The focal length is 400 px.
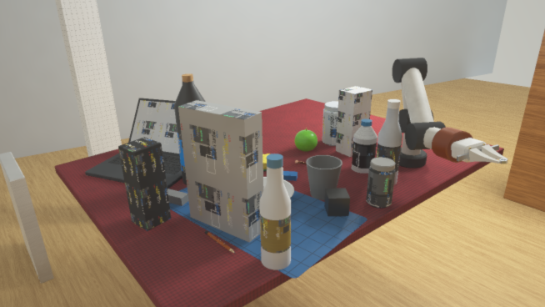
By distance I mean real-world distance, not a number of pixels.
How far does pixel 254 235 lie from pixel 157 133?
0.633 m

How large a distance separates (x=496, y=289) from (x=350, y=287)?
579mm

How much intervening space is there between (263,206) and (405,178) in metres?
0.571

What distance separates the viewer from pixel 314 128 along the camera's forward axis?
156.5 cm

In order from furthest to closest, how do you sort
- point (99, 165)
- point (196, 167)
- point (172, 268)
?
1. point (99, 165)
2. point (196, 167)
3. point (172, 268)

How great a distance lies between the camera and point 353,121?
1.254m

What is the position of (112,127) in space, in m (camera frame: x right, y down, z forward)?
(-0.846, -0.139, 2.021)

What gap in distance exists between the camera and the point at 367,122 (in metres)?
1.148

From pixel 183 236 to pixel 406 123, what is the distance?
0.704 m

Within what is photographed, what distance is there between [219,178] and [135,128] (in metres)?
0.650

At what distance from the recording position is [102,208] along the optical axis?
100.6 centimetres

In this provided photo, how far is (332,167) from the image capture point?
1075mm

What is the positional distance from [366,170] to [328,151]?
7.48 inches

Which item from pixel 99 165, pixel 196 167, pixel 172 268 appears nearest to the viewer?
pixel 172 268

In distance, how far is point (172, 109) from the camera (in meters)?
1.338

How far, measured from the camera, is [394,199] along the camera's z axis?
104.6 centimetres

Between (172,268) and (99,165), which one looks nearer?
(172,268)

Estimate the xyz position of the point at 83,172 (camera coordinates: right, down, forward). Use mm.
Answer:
(-603, 60, 1215)

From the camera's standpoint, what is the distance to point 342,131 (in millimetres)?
1301

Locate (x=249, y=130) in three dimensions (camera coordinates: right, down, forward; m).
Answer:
(-0.046, -0.045, 0.782)

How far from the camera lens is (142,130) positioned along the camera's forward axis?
1359 mm
